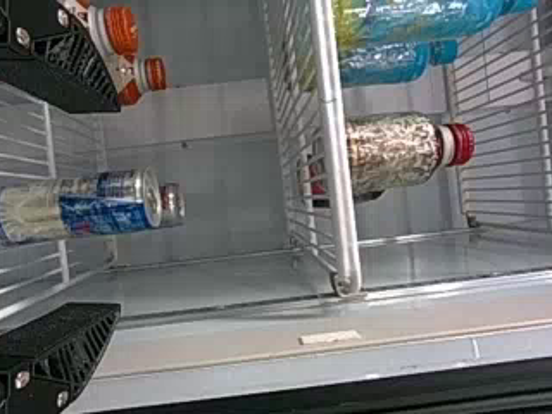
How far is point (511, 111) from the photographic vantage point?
23.93 inches

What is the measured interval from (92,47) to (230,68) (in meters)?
0.467

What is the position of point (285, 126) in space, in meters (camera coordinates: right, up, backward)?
(0.013, 0.118, -0.552)

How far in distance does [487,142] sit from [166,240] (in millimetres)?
535

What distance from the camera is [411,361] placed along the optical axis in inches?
8.11

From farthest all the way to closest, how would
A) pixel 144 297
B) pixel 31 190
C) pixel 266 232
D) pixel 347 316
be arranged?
pixel 266 232 → pixel 144 297 → pixel 31 190 → pixel 347 316

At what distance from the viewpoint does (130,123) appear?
573 mm

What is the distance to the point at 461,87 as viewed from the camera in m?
0.600

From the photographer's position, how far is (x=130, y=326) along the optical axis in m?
0.282

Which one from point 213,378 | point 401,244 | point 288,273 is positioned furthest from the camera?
point 401,244

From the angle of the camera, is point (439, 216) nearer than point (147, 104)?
No

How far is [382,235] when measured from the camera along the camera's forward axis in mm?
622

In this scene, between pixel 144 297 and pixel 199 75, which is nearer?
pixel 144 297

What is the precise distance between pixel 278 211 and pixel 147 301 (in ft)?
0.951

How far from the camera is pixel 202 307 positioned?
0.974ft

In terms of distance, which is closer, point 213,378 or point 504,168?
point 213,378

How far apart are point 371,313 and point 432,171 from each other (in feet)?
0.442

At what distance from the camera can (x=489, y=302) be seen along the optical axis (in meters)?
0.264

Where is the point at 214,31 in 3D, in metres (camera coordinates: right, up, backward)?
(-0.099, 0.280, -0.591)

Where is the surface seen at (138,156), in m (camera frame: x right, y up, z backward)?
(-0.219, 0.081, -0.584)

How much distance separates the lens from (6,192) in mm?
291

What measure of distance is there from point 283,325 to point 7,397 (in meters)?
0.177

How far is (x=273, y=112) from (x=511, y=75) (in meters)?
0.372
